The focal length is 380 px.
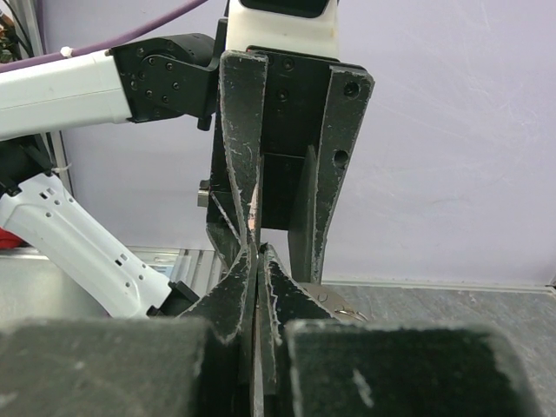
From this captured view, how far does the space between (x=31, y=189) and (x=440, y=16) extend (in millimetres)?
599

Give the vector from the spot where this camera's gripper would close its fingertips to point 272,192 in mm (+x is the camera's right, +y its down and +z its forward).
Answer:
(5, -26, 65)

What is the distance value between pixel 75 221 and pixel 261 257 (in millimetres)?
339

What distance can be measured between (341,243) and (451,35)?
0.406 meters

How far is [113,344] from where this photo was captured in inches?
1.26

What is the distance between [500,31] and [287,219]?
0.564 m

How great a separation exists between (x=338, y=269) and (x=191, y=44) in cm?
61.0

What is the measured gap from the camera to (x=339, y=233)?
0.753 m

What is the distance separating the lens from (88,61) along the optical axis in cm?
27.8

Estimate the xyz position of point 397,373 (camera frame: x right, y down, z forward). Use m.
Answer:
(0.010, 0.014, 0.031)

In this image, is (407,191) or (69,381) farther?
(407,191)

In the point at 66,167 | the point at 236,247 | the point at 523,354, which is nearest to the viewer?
the point at 236,247

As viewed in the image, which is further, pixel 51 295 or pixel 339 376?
pixel 51 295

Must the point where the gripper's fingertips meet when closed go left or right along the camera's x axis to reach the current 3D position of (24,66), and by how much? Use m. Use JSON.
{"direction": "left", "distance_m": 0.204}

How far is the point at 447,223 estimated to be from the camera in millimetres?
747

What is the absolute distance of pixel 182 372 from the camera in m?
0.031

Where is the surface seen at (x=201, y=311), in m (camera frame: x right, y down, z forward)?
(-0.017, 0.022, 0.081)

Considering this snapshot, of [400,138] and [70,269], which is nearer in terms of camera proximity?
[70,269]

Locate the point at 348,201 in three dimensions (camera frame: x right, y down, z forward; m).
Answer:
(0.134, -0.012, 0.720)

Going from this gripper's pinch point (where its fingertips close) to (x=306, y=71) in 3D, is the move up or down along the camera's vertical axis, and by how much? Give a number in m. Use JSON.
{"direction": "up", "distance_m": 0.083}

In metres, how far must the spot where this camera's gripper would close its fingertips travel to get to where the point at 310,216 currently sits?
0.037

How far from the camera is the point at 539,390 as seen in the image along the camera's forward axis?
53.8 centimetres

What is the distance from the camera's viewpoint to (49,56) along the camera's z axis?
0.988 feet

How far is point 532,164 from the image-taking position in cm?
69.1

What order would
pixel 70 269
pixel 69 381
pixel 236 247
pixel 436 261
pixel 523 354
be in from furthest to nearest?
pixel 436 261, pixel 523 354, pixel 70 269, pixel 236 247, pixel 69 381

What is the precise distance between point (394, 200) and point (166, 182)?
0.430 m

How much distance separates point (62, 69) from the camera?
0.936ft
